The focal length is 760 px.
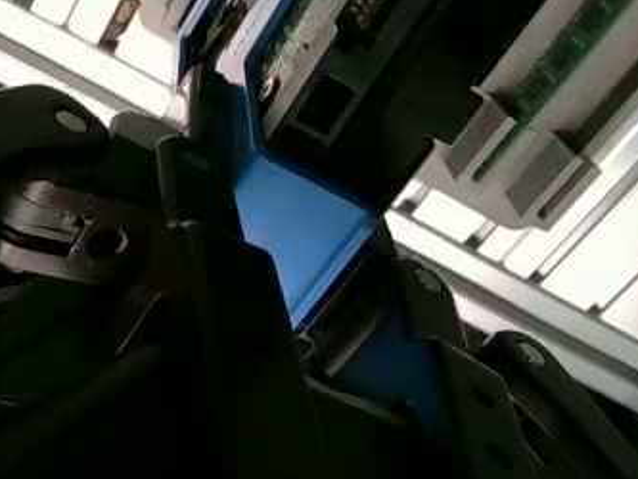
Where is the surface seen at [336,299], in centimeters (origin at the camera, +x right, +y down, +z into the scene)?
(0.3, 1.1, 13.6)

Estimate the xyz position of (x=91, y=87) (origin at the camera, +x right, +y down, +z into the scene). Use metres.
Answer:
(-0.102, -0.068, 0.326)

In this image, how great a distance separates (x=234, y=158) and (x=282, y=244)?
1.7cm

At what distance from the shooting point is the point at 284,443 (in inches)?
2.90

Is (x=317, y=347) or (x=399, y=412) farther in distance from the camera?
(x=317, y=347)

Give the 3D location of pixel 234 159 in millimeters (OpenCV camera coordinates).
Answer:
(-14, -13, 127)

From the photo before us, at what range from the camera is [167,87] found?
328mm

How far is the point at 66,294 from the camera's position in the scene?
10.7 cm

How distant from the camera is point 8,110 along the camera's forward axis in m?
0.099

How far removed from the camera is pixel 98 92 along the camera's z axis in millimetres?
328

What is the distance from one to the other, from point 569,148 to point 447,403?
0.267 m

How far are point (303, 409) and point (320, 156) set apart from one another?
0.056m

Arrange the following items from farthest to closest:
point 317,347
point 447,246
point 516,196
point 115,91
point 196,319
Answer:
point 447,246, point 516,196, point 115,91, point 317,347, point 196,319

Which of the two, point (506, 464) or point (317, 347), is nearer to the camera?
point (506, 464)

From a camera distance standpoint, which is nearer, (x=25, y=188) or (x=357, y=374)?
(x=25, y=188)

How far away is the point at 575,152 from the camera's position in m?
0.338

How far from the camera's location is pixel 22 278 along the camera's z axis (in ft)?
0.334

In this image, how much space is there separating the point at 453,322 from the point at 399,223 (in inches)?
9.97

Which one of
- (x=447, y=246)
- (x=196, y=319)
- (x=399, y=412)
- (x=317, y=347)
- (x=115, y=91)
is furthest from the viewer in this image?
(x=447, y=246)

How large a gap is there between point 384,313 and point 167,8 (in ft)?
0.686

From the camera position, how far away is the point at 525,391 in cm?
12.4

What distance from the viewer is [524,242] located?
0.391 m

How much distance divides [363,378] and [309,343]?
1.4cm
